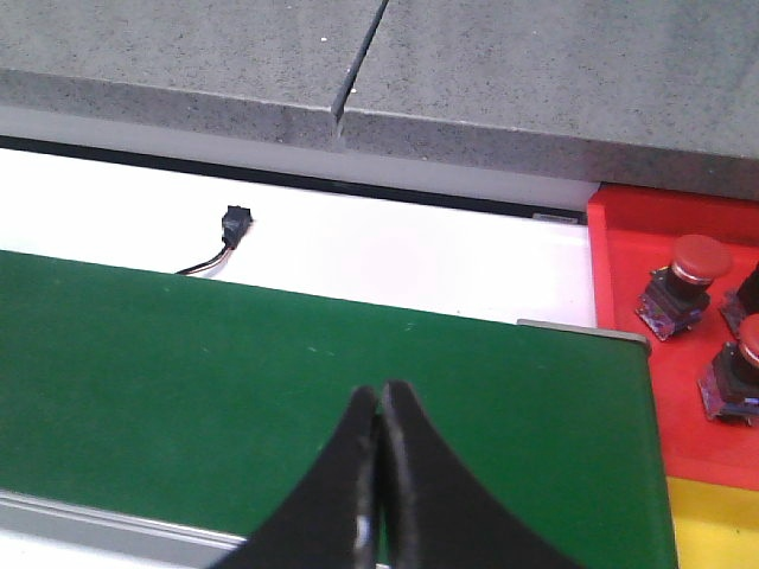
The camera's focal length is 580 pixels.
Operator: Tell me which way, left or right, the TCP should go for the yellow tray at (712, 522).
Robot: right
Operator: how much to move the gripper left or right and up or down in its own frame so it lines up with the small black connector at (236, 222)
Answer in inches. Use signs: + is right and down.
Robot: (-4.9, 2.5)
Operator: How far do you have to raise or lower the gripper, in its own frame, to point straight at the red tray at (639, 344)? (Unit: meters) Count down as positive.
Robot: 0.091
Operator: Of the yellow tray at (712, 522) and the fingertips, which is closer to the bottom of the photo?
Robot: The yellow tray at (712, 522)
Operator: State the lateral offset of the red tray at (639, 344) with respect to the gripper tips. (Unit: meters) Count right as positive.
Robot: 0.151
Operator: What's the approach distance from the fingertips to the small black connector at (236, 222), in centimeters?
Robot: 37.9
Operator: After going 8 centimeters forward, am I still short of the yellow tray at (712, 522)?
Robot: Yes
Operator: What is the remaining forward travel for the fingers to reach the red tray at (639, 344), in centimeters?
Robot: 21.3
